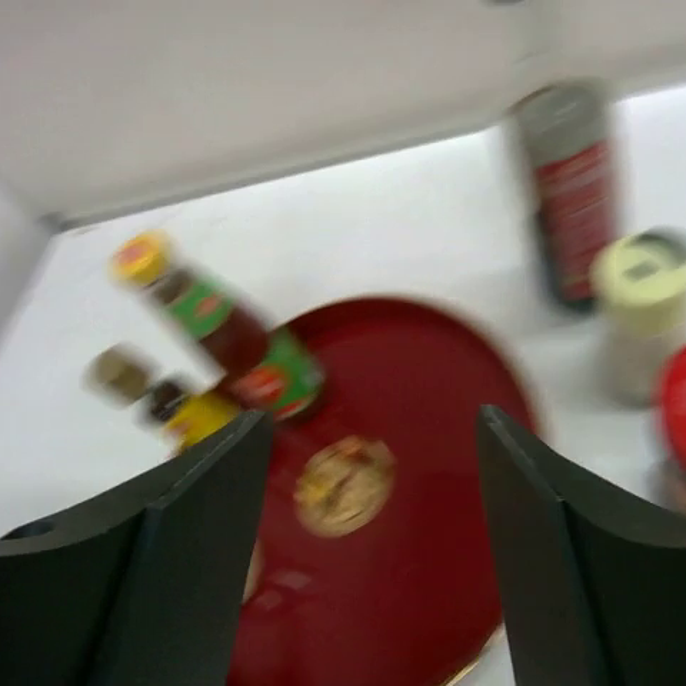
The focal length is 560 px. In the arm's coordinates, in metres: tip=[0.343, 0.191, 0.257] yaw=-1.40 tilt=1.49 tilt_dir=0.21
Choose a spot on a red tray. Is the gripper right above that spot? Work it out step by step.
Red tray: at (385, 603)
Where the gripper would land: (543, 591)
Error right in the image ≈ -0.100 m
Error up in the image ≈ 0.001 m
Image right, in the arm's axes = (cos(yaw), sin(yaw)) = (cos(-1.40), sin(-1.40)) = (0.170, -0.985)
Image up, in the arm's axes = (-sin(yaw), cos(yaw)) = (0.985, 0.170)
Move = error right × image right + error up × image up = -0.100 × (0.170, -0.985) + 0.001 × (0.985, 0.170) = (-0.016, 0.099) m
Target = tip + move = (0.343, 0.191) + (-0.016, 0.099) = (0.327, 0.290) m
Distance to move = √((-0.016)² + 0.099²) = 0.100 m
Lined up (within 0.02 m)? 0.100 ≥ 0.02, so no
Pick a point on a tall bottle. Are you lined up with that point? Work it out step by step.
Tall bottle: at (275, 375)
Where the gripper would land: (543, 591)
Error right in the image ≈ -0.152 m
Error up in the image ≈ 0.144 m
Image right, in the arm's axes = (cos(yaw), sin(yaw)) = (cos(-1.40), sin(-1.40)) = (0.170, -0.985)
Image up, in the arm's axes = (-sin(yaw), cos(yaw)) = (0.985, 0.170)
Move = error right × image right + error up × image up = -0.152 × (0.170, -0.985) + 0.144 × (0.985, 0.170) = (0.116, 0.174) m
Target = tip + move = (0.343, 0.191) + (0.116, 0.174) = (0.459, 0.365) m
Distance to move = √(0.116² + 0.174²) = 0.209 m
Lined up (within 0.02 m)? 0.209 ≥ 0.02, so no
